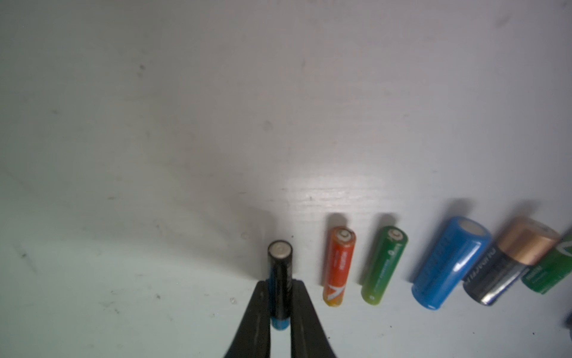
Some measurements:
The camera is separated from the green battery located at (392,239) by 8.5 centimetres.
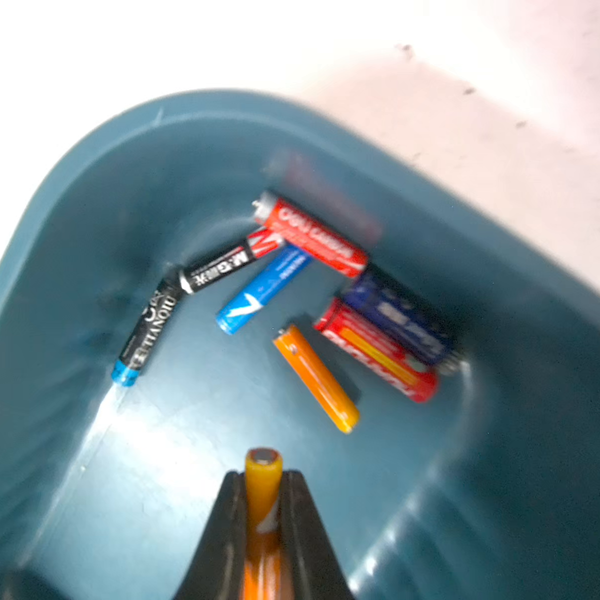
The camera is separated from the red battery located at (345,328) by 12.2 centimetres.
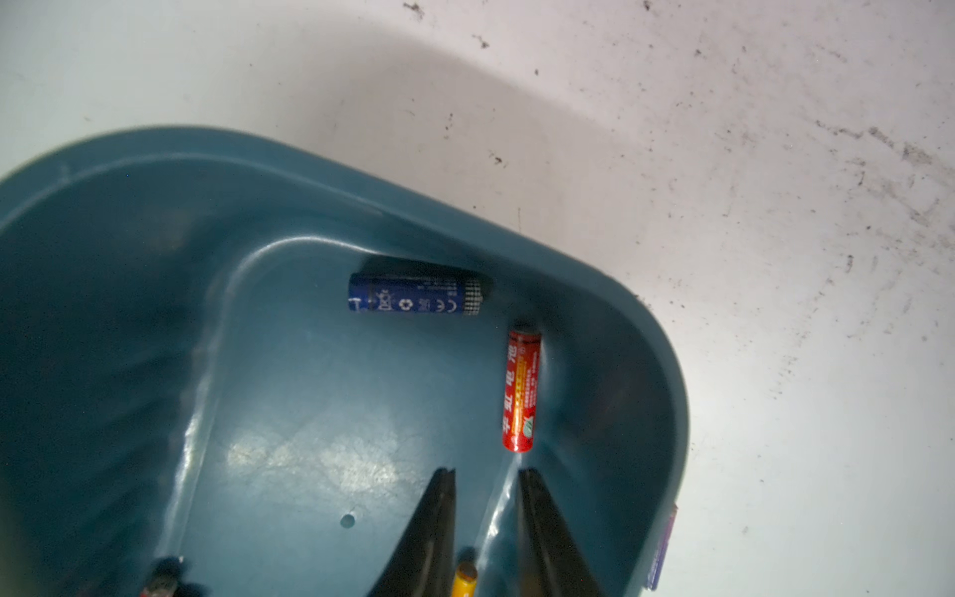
The camera is separated from the dark battery located at (376,293) by 12.2 centimetres.
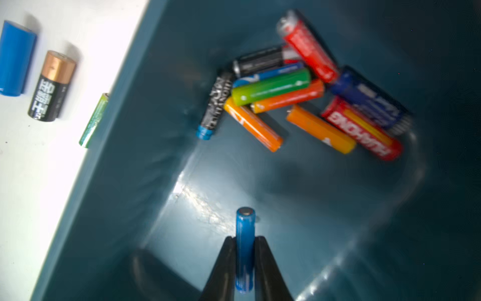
The camera is separated from the pale green battery located at (288,83) by 9.5 centimetres.
